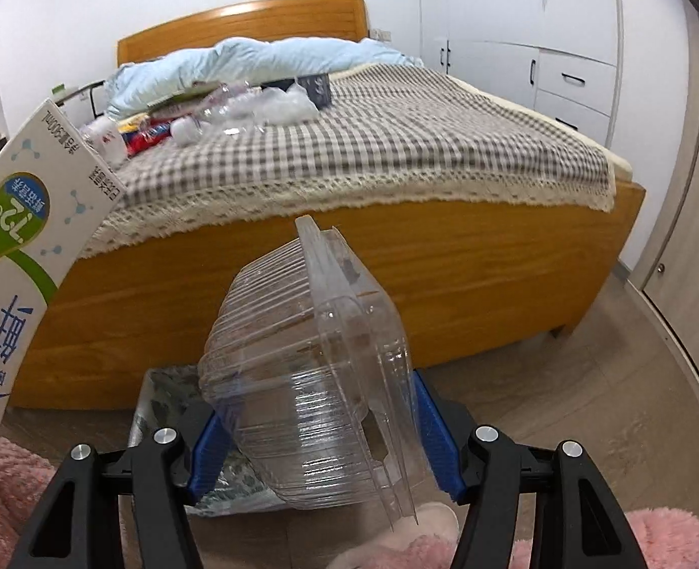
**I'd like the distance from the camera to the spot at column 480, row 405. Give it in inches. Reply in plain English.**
Measured from the camera, the spot at column 480, row 405 is 21.3 in away.

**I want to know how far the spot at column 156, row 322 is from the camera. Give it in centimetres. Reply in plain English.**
From where the picture was taken, the spot at column 156, row 322 is about 32.5 cm away.

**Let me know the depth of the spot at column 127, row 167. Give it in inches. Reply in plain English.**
The camera is separated from the spot at column 127, row 167 by 10.5 in.

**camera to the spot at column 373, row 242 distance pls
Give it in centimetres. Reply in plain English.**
From where the picture was taken, the spot at column 373, row 242 is about 32.6 cm away.

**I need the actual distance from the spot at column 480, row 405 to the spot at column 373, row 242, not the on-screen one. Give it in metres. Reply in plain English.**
The spot at column 480, row 405 and the spot at column 373, row 242 are 0.423 m apart.

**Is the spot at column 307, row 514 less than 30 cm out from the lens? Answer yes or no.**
No.

